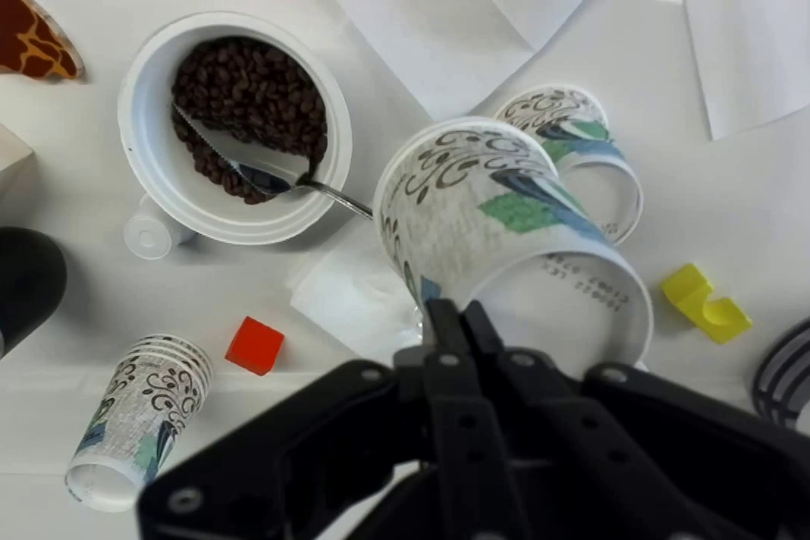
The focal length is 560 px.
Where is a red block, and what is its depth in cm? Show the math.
Position in the image: (256, 343)
Edge pixels: (245, 367), (266, 325)
Apparent span = sqrt((266 - 245)**2 + (367 - 325)**2) = 47 px
True span ~ 4.2 cm
Depth = focal length * true span / apparent span = 560 * 4.2 / 47 = 50.0 cm
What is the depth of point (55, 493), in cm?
68.2
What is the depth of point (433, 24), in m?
0.36
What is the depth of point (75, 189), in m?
0.46
